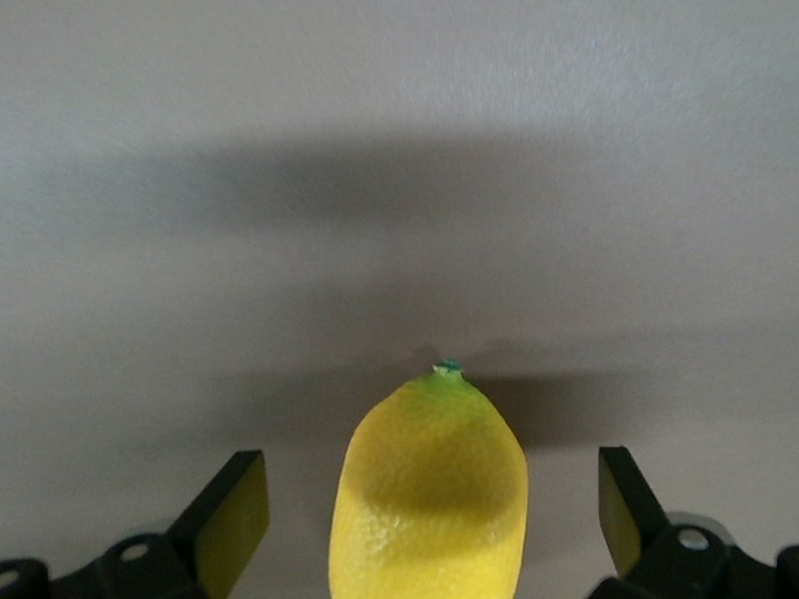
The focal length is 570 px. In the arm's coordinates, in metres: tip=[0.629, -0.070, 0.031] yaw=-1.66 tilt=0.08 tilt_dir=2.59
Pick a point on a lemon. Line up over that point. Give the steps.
Lemon: at (434, 496)
Going straight down, the gripper lands at: (433, 456)
Error right in the picture ≈ 0.003 m
Error up in the picture ≈ 0.002 m
Picture right, in the arm's axes = (cos(yaw), sin(yaw)) = (cos(-1.66), sin(-1.66)) = (-0.089, -0.996)
Picture up, in the arm's axes = (-sin(yaw), cos(yaw)) = (0.996, -0.089)
Move = error right × picture right + error up × picture up = 0.003 × (-0.089, -0.996) + 0.002 × (0.996, -0.089) = (0.002, -0.003) m
Target = tip + move = (0.629, -0.070) + (0.002, -0.003) = (0.631, -0.073) m
Distance to move = √(0.002² + (-0.003)²) = 0.004 m
Lined up before moving (within 0.02 m)? 0.004 < 0.02, so yes
